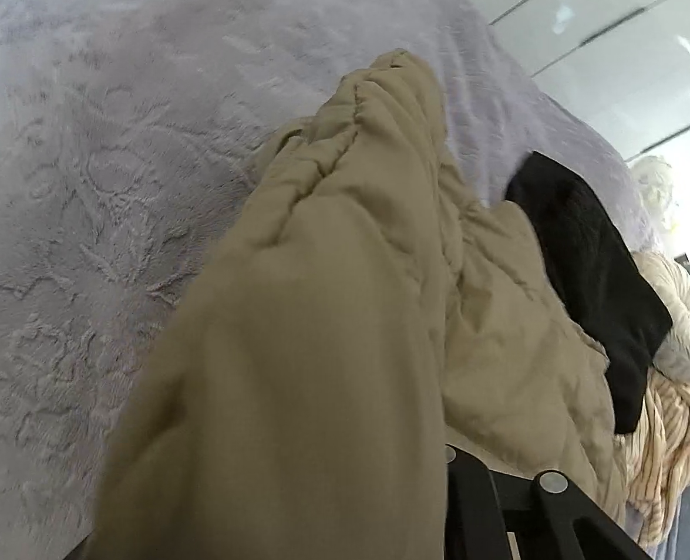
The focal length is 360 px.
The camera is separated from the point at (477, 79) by 51.7 cm.
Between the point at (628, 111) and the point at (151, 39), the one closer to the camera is the point at (151, 39).
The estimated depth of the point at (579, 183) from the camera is 44.2 cm.
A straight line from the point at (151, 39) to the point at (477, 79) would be 52.3 cm long.
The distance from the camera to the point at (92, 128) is 13.8 cm.
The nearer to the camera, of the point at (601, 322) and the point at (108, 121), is the point at (108, 121).
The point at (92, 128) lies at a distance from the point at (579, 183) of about 56.8 cm.
